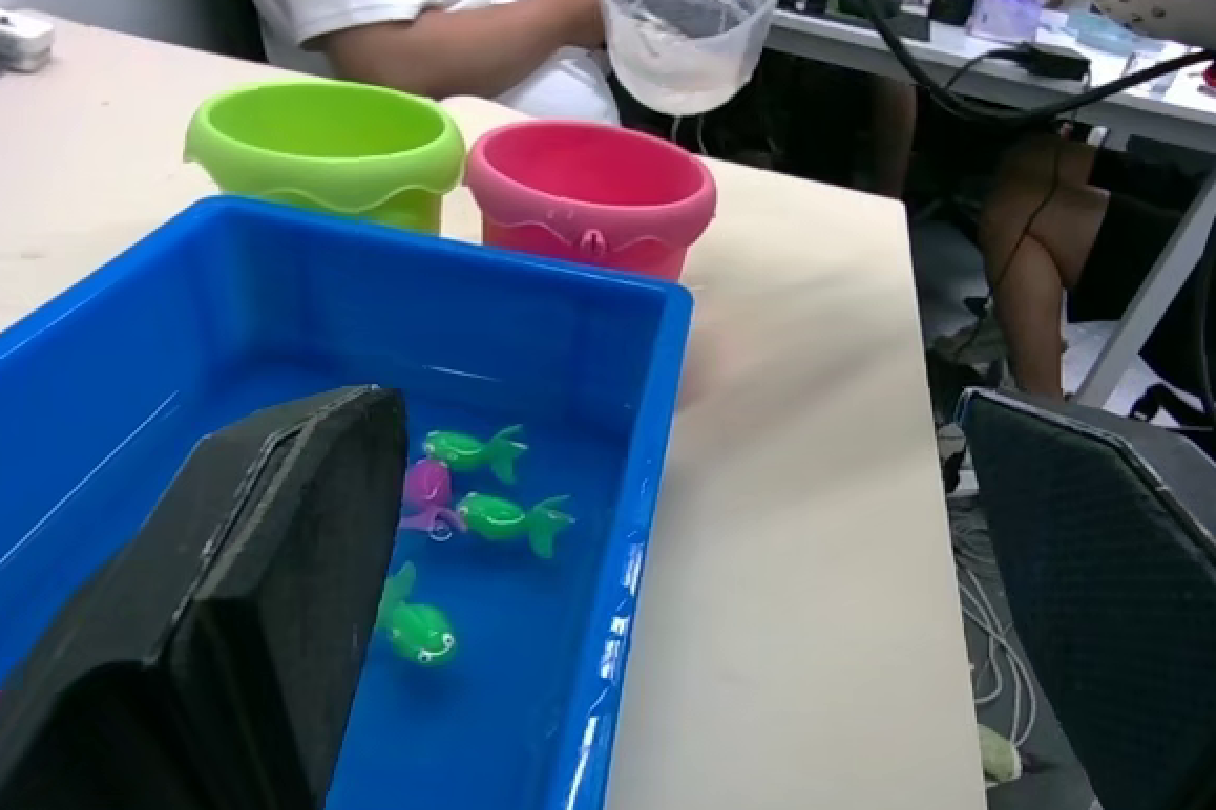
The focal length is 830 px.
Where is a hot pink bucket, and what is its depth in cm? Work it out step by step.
Position in the image: (547, 212)
Endpoints: (466, 170), (713, 216)
Size in pixels = √((713 − 466)² + (216 − 170)²) = 251 px
Actual size ≈ 11.0 cm
Distance = focal length × actual size ÷ size in pixels = 830 × 11.0 ÷ 251 = 36.4 cm
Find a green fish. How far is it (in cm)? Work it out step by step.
Position in the image: (498, 519)
Endpoints: (466, 524), (563, 526)
Size in pixels = √((563 − 466)² + (526 − 524)²) = 97 px
Actual size ≈ 3.3 cm
Distance = focal length × actual size ÷ size in pixels = 830 × 3.3 ÷ 97 = 28.2 cm
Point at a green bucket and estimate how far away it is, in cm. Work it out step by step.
Position in the image: (349, 166)
Endpoints: (192, 117), (460, 171)
Size in pixels = √((460 − 192)² + (171 − 117)²) = 273 px
Actual size ≈ 11.2 cm
Distance = focal length × actual size ÷ size in pixels = 830 × 11.2 ÷ 273 = 34.1 cm
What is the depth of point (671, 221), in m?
0.35
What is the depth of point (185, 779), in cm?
6.0
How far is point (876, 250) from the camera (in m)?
0.57
